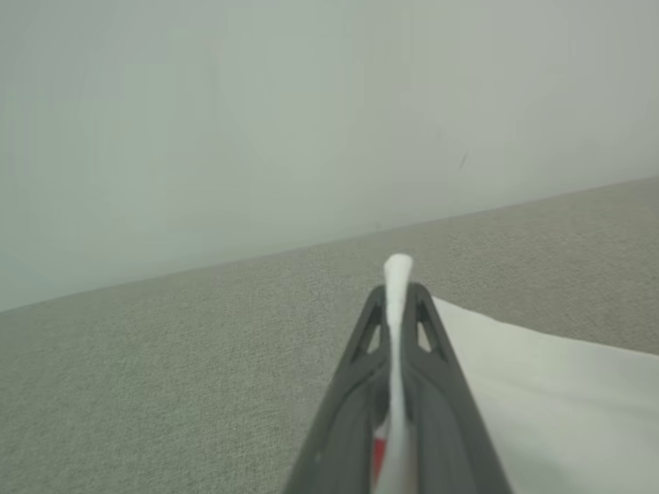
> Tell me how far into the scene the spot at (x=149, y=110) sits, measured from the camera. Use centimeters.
around 47.8 centimeters
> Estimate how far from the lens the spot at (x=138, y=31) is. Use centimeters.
around 44.8 centimeters
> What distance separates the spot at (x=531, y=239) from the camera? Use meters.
around 0.329 meters
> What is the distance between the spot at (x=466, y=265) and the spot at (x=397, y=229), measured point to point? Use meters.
around 0.103 meters
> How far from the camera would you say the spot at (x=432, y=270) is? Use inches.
around 12.1 inches
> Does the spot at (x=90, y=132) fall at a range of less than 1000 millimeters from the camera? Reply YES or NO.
YES
